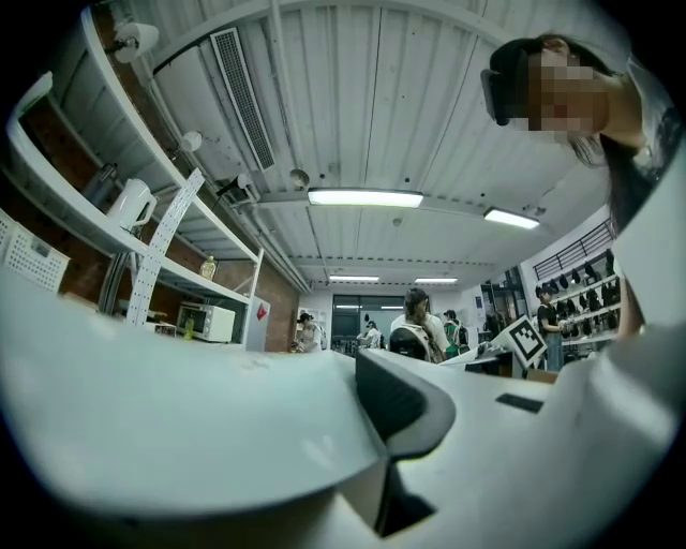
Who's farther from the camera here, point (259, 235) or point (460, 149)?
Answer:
point (259, 235)
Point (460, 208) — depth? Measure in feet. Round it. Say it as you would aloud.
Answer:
six feet
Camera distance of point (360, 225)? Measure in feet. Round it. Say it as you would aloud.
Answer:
nine feet
